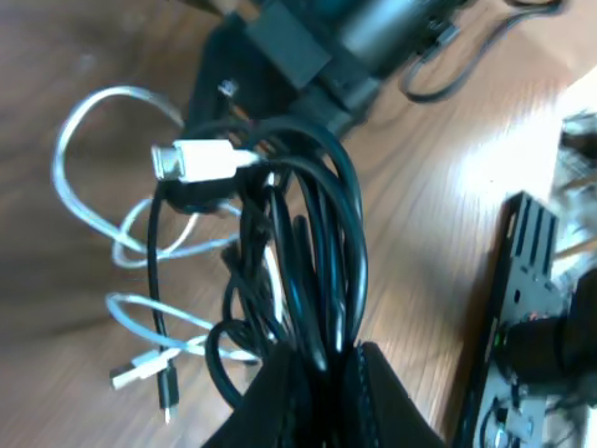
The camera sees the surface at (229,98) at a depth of 17.1 centimeters.
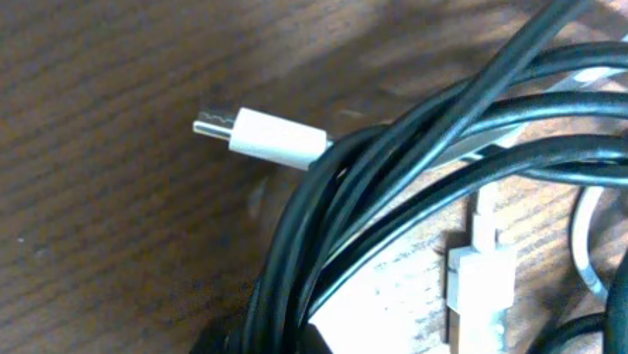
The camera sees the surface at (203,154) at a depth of 8.6 centimeters.
